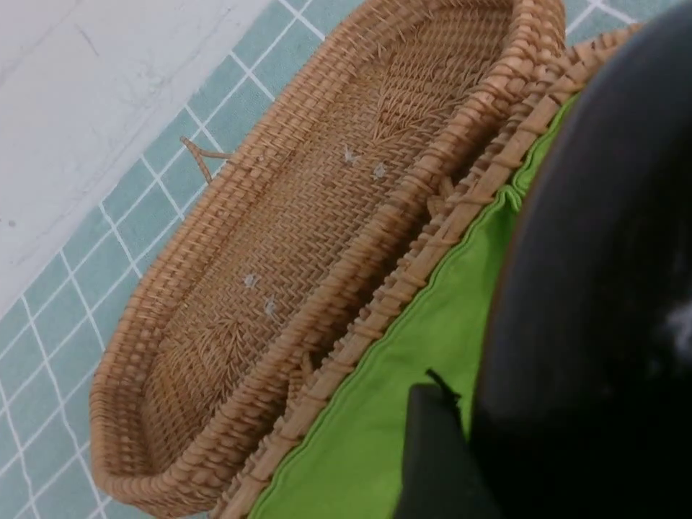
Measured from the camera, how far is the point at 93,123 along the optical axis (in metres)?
0.43

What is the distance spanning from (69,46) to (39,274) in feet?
0.59

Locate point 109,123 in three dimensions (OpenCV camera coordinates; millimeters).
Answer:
(-163, -94, 444)

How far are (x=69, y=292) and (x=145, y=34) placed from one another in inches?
7.12

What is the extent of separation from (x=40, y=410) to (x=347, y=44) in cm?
30.2

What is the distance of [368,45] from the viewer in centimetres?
36.6

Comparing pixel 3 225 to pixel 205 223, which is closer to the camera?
pixel 205 223

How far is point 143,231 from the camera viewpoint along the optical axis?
1.393 ft

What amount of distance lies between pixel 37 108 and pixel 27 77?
22 mm

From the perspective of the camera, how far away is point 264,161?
37.4cm

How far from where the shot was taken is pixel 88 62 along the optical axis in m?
0.40

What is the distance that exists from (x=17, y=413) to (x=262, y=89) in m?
0.27

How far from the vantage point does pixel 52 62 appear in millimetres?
391

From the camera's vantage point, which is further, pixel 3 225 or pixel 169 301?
pixel 3 225

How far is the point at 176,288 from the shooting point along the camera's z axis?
1.200 ft

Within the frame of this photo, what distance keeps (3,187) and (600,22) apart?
374mm

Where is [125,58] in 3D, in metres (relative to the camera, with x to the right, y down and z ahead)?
(-0.142, -0.130, 0.415)

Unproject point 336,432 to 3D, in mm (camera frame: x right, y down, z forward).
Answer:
(-3, 53, 198)

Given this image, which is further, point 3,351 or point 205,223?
point 3,351

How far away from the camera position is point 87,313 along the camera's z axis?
425mm

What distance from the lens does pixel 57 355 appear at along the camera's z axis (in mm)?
425
